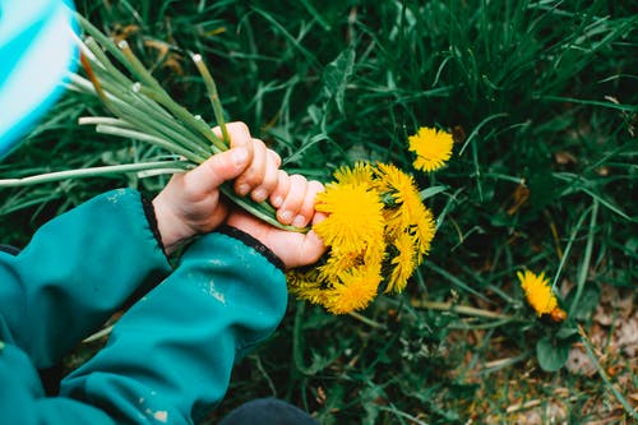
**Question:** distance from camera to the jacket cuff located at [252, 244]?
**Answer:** 65.1 cm.

